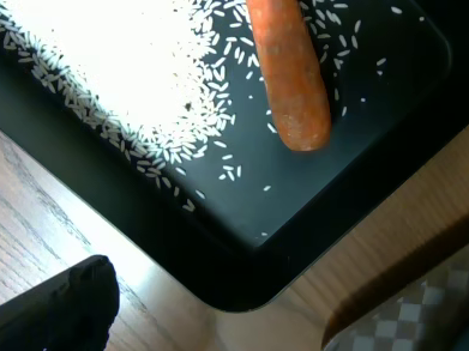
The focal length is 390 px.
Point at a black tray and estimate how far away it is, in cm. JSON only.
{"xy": [236, 270], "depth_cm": 21.7}
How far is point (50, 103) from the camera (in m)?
0.196
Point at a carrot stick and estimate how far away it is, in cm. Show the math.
Position in the image: (298, 100)
Opposite edges: (254, 40), (305, 27)
Apparent size = √((305 − 254)² + (40 − 27)²) = 53 px
Real size ≈ 2.5 cm
Depth = focal length × real size / apparent size = 390 × 2.5 / 53 = 18.4 cm
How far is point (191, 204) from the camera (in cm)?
21.4
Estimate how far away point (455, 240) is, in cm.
23.1
